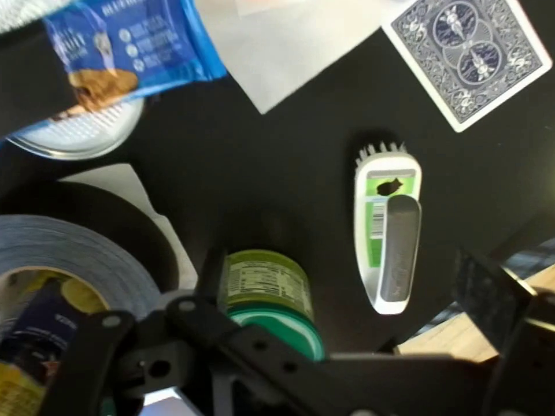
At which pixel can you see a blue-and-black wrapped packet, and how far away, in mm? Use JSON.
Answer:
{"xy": [121, 45], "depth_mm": 171}

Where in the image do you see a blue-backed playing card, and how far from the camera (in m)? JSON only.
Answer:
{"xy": [469, 58], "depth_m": 0.251}

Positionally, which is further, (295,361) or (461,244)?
(461,244)

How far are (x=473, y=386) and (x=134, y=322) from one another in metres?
0.079

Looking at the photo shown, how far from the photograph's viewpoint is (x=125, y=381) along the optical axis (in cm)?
10.1

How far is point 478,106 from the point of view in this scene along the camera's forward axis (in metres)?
0.265

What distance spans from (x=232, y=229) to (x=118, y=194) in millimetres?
82

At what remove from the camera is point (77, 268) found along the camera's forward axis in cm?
25.8

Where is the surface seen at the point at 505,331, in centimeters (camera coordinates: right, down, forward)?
(6.9, 3.8, 13.1)

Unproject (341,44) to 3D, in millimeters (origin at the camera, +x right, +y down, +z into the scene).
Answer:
(36, -93, 244)

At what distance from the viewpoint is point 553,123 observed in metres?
0.272

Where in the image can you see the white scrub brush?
(377,231)

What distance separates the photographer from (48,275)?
275 millimetres

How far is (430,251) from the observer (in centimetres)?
31.9

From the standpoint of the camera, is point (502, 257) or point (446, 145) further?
point (502, 257)

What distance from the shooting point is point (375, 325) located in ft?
1.166

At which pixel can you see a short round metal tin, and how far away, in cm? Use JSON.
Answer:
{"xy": [84, 136], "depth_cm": 19.9}

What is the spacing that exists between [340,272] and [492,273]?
0.633ft

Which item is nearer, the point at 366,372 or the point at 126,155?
the point at 366,372

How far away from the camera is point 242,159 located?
0.278m

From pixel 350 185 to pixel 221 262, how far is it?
0.168 m
